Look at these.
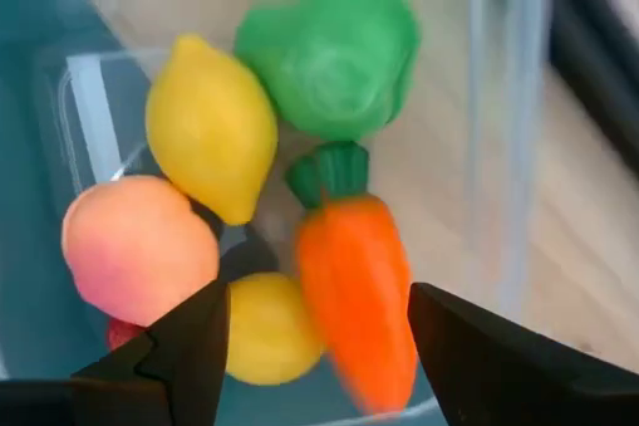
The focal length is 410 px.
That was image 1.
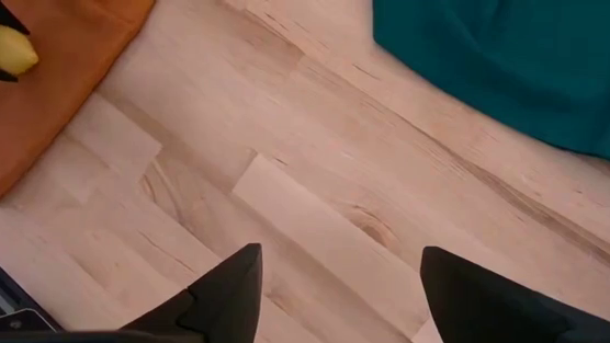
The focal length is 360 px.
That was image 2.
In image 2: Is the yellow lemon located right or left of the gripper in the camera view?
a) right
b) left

b

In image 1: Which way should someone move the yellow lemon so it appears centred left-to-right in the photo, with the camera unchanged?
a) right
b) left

a

